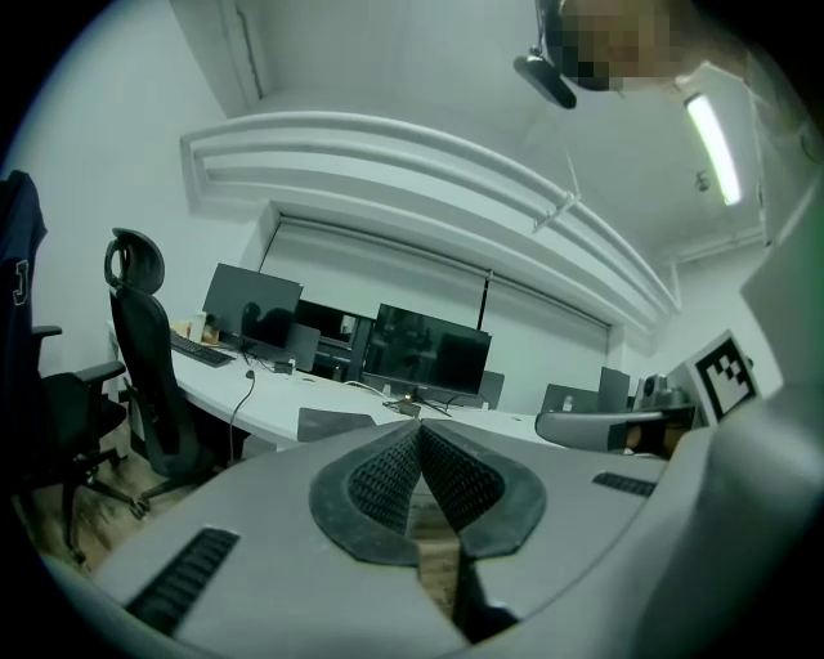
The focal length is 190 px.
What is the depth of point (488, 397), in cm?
108.9
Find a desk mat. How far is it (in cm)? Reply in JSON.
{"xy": [337, 422], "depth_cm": 56.0}
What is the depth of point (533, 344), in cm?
147.8
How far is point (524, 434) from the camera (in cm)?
79.5
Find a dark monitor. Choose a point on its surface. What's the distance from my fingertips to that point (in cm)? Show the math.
Where the fingertips would meet: pixel (427, 416), depth ≈ 11.0 cm
Dark monitor: pixel (431, 350), depth ≈ 93.0 cm
Forward = object depth - fingertip depth = 93.0 - 11.0 = 82.0 cm
Right of the fingertips ≈ 7.8 cm
Down from the fingertips ≈ 5.9 cm
Total distance = √(forward² + right² + down²) = √(82.0² + 7.8² + 5.9²) = 82.6 cm
